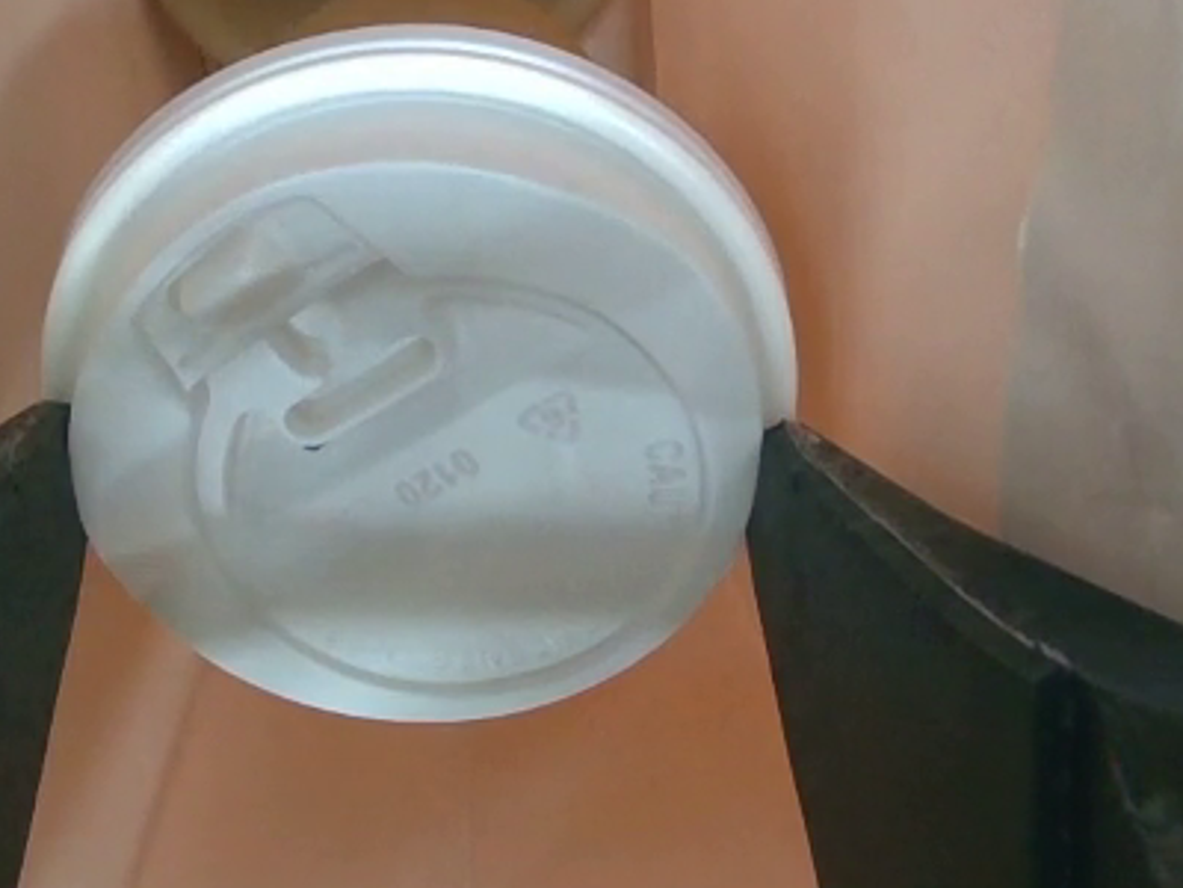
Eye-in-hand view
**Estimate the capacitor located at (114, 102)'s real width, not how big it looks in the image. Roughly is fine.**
not in frame

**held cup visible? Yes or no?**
yes

